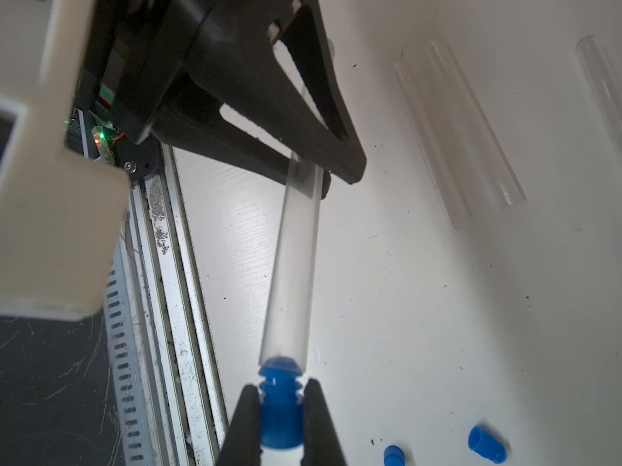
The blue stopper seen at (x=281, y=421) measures 1.2cm across.
